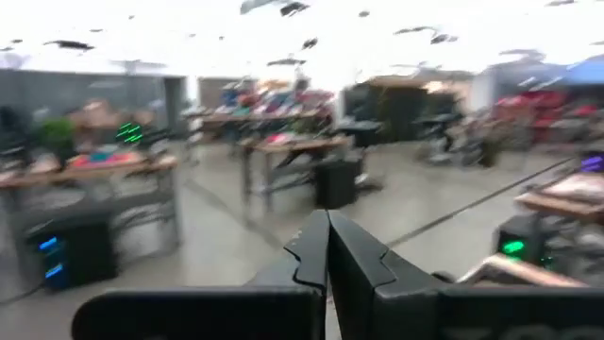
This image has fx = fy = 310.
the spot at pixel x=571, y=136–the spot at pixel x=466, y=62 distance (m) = 2.07
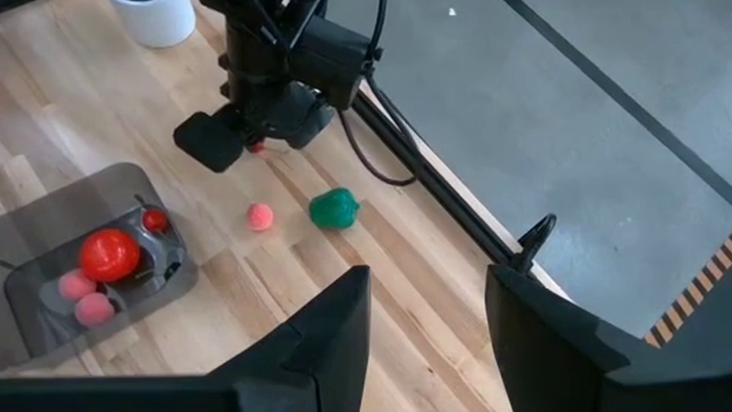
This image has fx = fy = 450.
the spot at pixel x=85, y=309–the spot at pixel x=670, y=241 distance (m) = 1.74
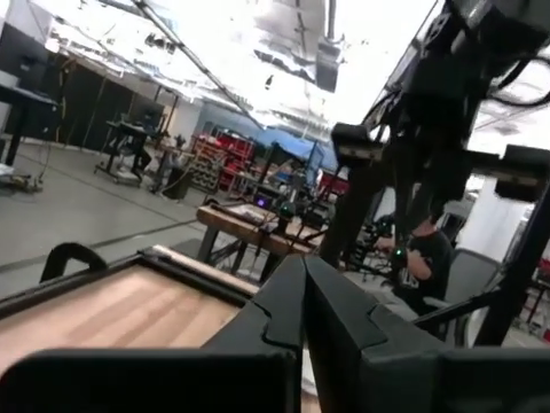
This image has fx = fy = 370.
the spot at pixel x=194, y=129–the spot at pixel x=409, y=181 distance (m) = 5.80
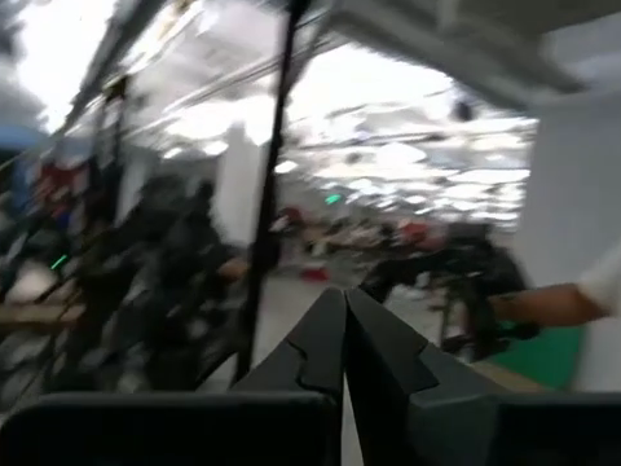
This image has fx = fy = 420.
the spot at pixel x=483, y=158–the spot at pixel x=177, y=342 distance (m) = 3.50
